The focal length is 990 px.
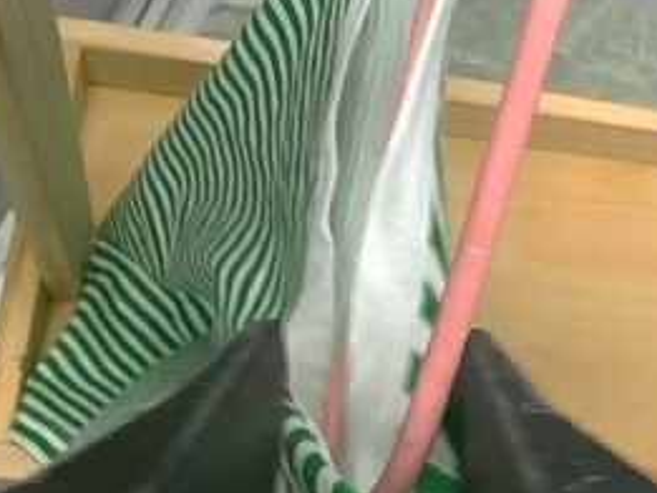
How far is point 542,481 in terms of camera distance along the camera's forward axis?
8.5cm

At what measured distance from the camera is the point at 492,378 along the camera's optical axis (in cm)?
11.6

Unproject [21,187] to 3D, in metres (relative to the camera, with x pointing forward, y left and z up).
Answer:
(0.368, 0.111, 0.022)

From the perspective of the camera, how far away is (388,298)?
0.144 m

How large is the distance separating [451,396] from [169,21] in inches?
20.42

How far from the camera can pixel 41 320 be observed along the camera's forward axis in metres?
0.501

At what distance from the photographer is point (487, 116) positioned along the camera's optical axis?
571 mm

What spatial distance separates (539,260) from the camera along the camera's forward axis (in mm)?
585

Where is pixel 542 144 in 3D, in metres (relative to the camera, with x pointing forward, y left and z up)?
(0.598, -0.132, 0.063)

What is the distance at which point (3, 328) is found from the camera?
48.1 centimetres

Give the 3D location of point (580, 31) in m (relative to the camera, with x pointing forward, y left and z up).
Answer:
(0.643, -0.168, 0.144)

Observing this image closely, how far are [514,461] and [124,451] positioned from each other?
37 mm

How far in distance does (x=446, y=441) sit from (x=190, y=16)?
0.514 metres

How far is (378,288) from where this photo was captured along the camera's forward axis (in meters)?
0.144

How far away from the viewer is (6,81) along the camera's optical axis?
0.919ft
